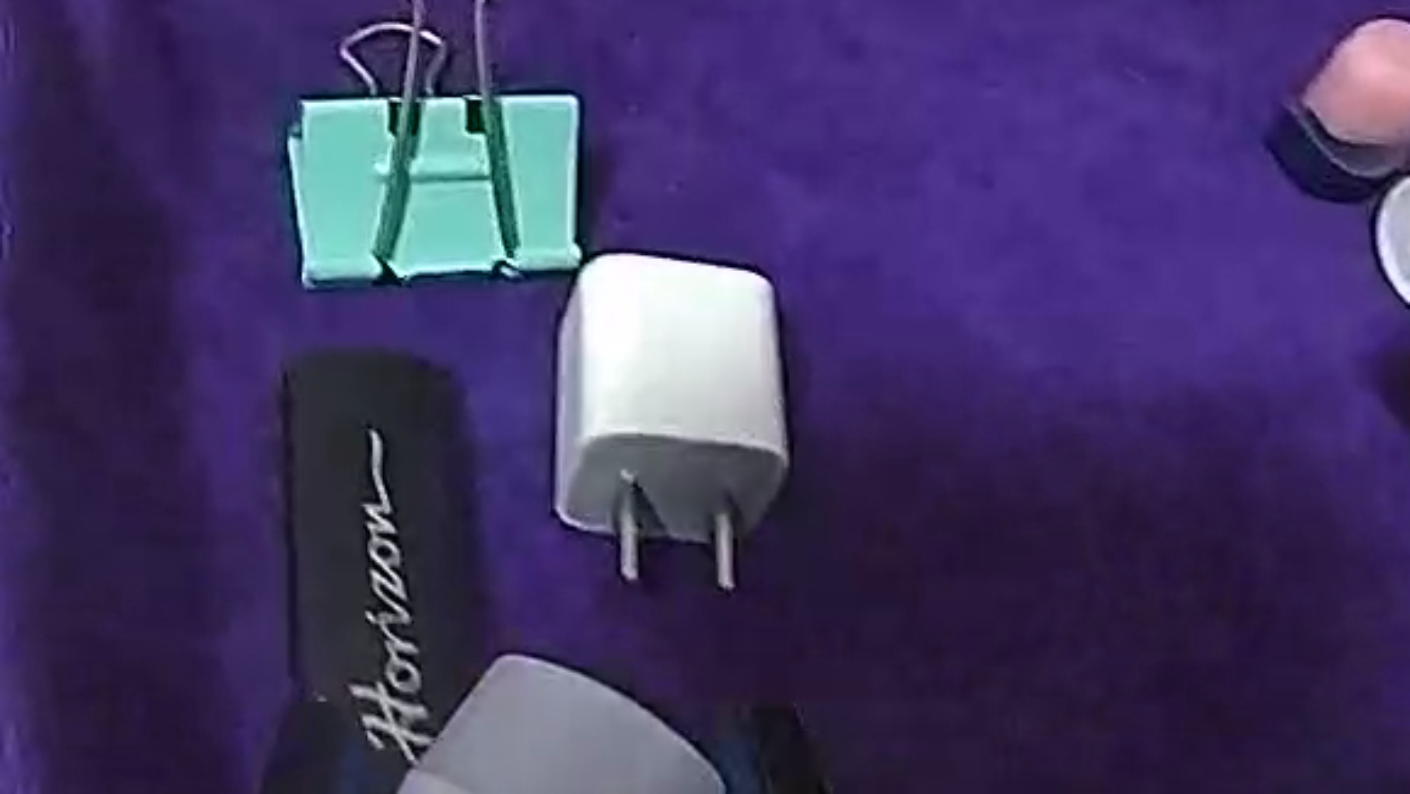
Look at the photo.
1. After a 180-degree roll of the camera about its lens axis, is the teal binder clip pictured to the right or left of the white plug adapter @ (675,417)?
right
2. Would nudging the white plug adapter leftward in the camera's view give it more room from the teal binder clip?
no
